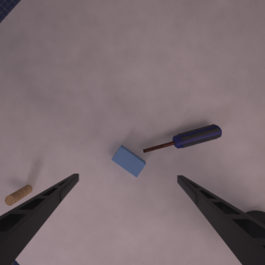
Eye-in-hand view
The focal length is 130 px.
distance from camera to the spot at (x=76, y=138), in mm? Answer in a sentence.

The spot at (x=76, y=138) is at a depth of 252 mm.

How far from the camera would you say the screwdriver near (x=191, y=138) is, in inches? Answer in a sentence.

The depth of the screwdriver near (x=191, y=138) is 9.0 in.

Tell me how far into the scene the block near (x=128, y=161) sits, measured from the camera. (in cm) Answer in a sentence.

The range from the camera to the block near (x=128, y=161) is 23.6 cm.

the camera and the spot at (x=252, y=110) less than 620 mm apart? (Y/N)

Y

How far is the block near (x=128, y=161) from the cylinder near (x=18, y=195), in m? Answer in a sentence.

In the real scene, the block near (x=128, y=161) and the cylinder near (x=18, y=195) are separated by 0.204 m, point to point.

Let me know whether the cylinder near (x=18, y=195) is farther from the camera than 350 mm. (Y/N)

N

